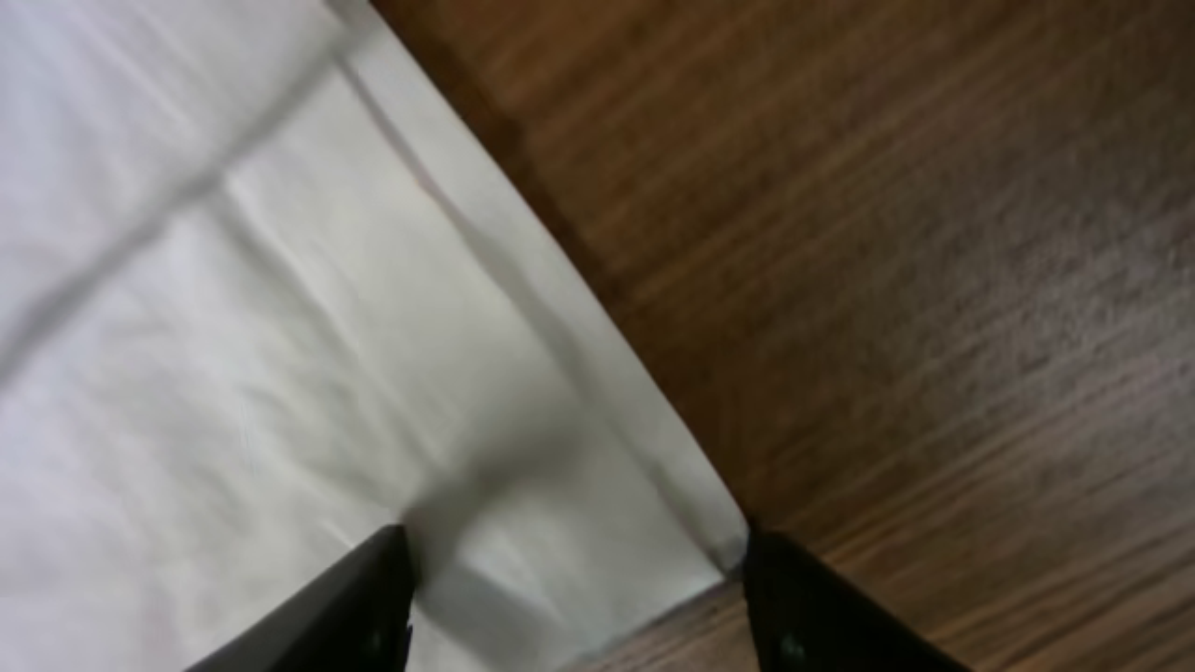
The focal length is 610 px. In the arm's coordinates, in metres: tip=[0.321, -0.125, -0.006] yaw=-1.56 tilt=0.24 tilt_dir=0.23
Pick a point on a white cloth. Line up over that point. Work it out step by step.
White cloth: at (318, 357)
Spot straight below the gripper: (593, 536)
Error right in the picture: about -0.045 m
Error up in the picture: about 0.029 m
Picture right, in the arm's axes = (cos(yaw), sin(yaw)) = (cos(-1.56), sin(-1.56)) = (0.011, -1.000)
Picture up, in the arm's axes = (-sin(yaw), cos(yaw)) = (1.000, 0.011)
Move = error right * picture right + error up * picture up = -0.045 * (0.011, -1.000) + 0.029 * (1.000, 0.011) = (0.029, 0.045) m
New position = tip + move = (0.321, -0.125) + (0.029, 0.045) = (0.350, -0.080) m
Length of the move = sqrt(0.029^2 + 0.045^2) = 0.054 m
Already lined up (within 0.02 m)? 0.054 >= 0.02, so no
